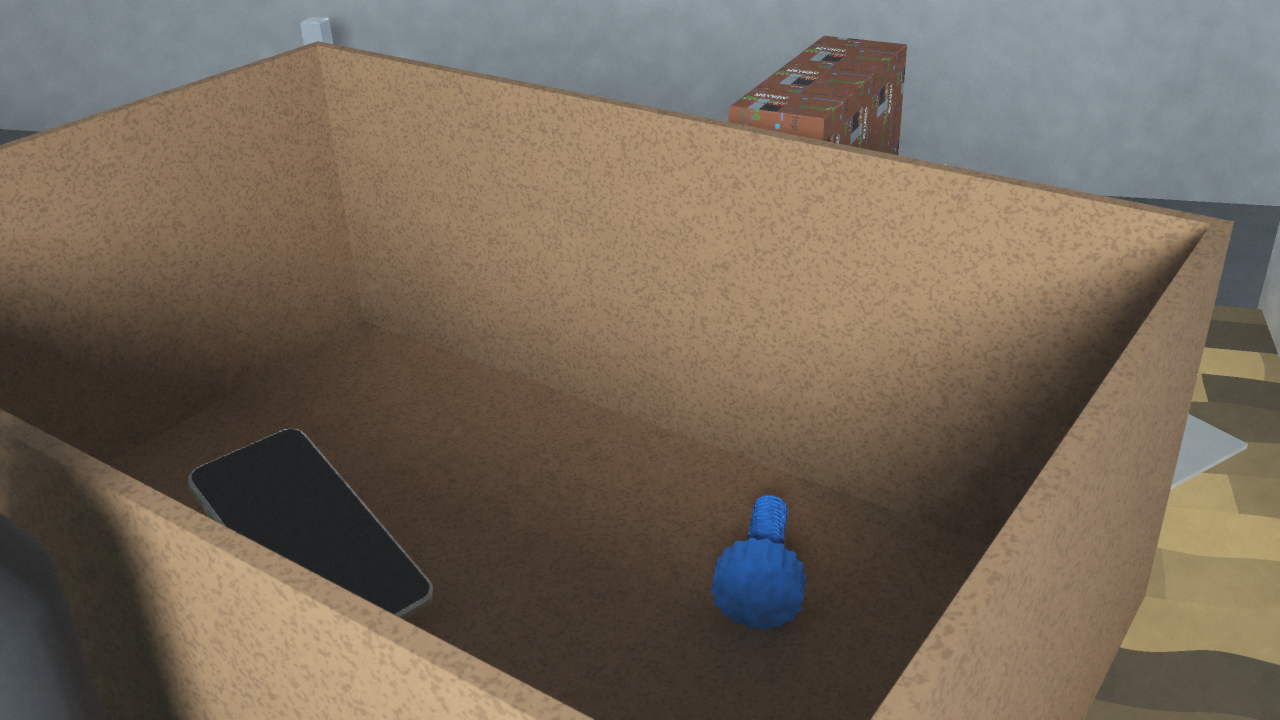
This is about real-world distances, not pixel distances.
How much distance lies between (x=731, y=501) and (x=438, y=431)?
20.8 centimetres

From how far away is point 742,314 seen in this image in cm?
72.1

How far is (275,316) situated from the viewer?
2.858 ft

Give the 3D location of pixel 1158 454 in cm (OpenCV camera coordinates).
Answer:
(23.3, 4.3, 54.4)

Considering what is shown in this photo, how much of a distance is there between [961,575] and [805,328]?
0.534ft

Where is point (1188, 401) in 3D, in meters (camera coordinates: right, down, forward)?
(0.264, 0.020, 0.581)

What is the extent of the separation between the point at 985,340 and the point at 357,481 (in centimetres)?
39.1

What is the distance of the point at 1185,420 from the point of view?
591 millimetres

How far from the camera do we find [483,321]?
0.86 metres

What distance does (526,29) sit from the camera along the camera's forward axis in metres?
3.08

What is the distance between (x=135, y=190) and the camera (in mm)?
750

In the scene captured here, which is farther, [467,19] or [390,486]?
[467,19]

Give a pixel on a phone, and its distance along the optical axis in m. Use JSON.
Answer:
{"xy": [310, 519], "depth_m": 0.652}

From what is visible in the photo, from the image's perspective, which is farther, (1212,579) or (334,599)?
(1212,579)

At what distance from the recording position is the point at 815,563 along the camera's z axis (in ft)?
2.23

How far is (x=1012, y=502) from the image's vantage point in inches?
26.28

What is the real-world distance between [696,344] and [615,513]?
11.7 centimetres

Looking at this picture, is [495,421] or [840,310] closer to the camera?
[840,310]
